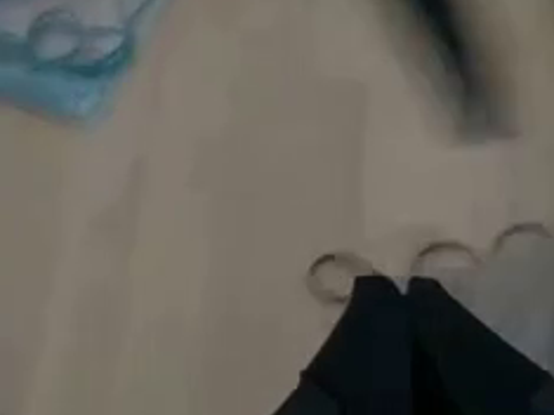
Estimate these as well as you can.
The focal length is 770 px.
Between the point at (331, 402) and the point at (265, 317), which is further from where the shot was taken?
point at (265, 317)
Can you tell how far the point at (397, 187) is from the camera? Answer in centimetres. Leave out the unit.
43
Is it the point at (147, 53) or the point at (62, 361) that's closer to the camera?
point at (62, 361)
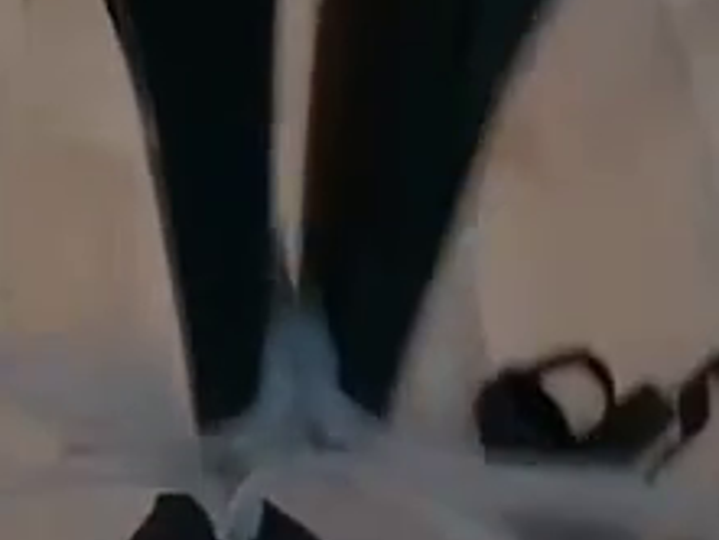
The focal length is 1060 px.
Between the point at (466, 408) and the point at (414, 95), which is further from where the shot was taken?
point at (466, 408)
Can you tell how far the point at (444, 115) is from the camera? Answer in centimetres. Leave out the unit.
10
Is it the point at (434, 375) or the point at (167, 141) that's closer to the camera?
point at (167, 141)
